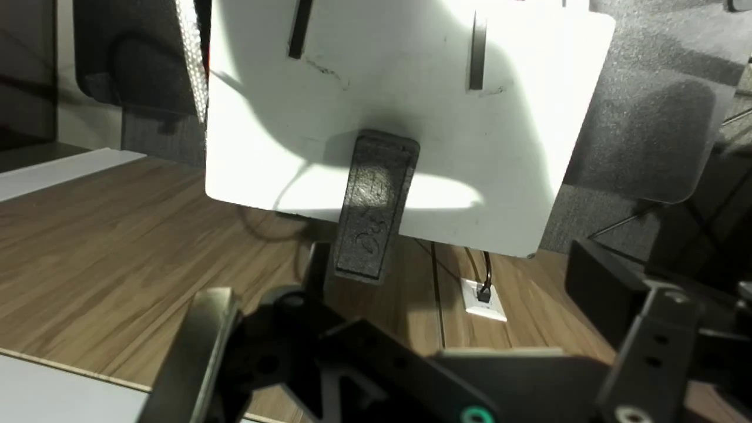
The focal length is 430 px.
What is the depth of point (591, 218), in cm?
133.8
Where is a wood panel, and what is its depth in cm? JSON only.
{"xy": [147, 265], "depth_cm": 77.4}
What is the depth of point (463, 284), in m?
1.00
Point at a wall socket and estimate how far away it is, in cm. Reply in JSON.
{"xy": [492, 308], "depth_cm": 92.0}
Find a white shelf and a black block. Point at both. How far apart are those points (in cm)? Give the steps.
White shelf: pixel (458, 134), depth ≈ 35.5 cm
Black block: pixel (376, 205), depth ≈ 35.6 cm
Offset in the image plane ≈ 8.9 cm
Depth offset = 35.6 - 35.5 = 0.1 cm
Total distance = √(offset in the image plane² + depth offset²) = √(8.9² + 0.1²) = 8.9 cm
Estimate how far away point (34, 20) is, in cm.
125.3
